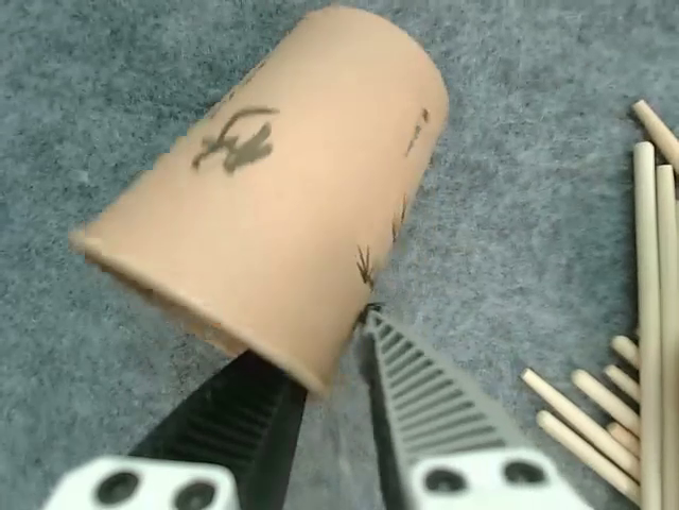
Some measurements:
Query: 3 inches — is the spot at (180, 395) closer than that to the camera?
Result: No.
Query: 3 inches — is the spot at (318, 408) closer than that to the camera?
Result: No.
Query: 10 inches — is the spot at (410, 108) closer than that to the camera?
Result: Yes.
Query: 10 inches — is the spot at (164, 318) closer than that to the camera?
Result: Yes.
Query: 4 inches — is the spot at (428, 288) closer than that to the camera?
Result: No.
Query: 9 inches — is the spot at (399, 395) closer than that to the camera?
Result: Yes.
